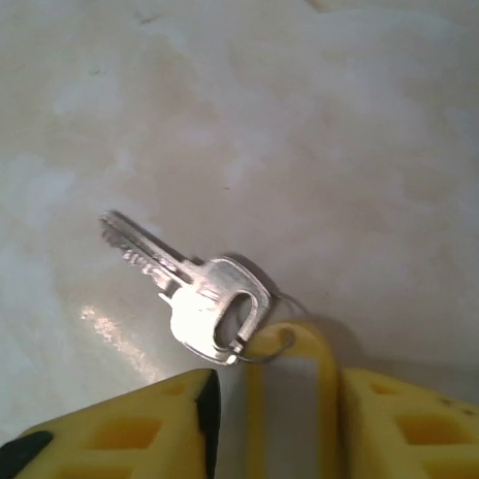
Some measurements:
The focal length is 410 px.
sideways move to the silvery key near 189,294	Left: 2.3 centimeters
jaw tips to the silvery key near 189,294 forward along the approach axis	1.7 centimeters
Image-frame vertical shift to point the fingers at the silvery key near 189,294	Up
